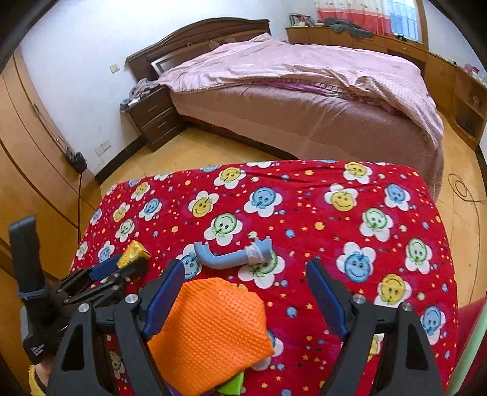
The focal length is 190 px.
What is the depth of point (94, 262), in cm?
21.6
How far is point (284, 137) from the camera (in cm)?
85.5
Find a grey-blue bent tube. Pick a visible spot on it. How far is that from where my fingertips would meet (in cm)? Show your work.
Where the fingertips would meet: at (245, 263), depth ≈ 12.9 cm
Grey-blue bent tube: at (231, 259), depth ≈ 15.6 cm
Forward = object depth - fingertip depth = 15.6 - 12.9 = 2.7 cm
Right of the fingertips ≈ -1.2 cm
Down from the fingertips ≈ 0.4 cm
Straight-line distance = √(forward² + right² + down²) = √(2.7² + (-1.2)² + 0.4²) = 3.0 cm
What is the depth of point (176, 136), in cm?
160.9
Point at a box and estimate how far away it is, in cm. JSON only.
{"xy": [132, 252], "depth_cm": 18.3}
